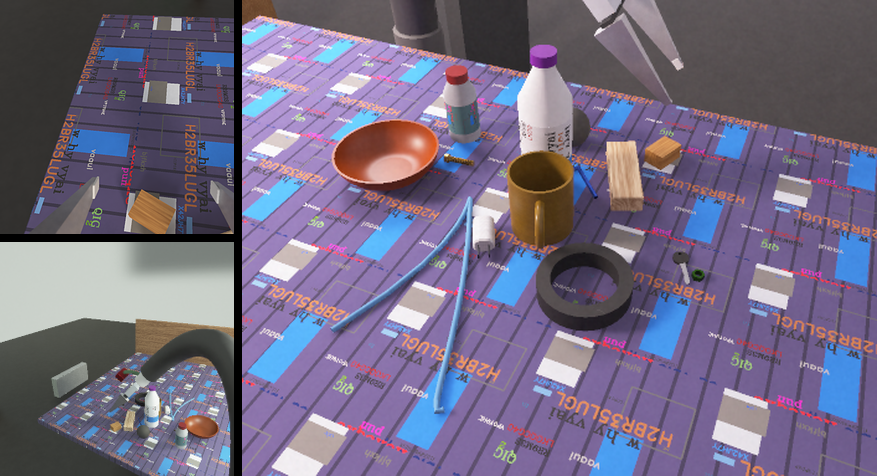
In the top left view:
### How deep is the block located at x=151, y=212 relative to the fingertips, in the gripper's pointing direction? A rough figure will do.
I'd say 7 cm.

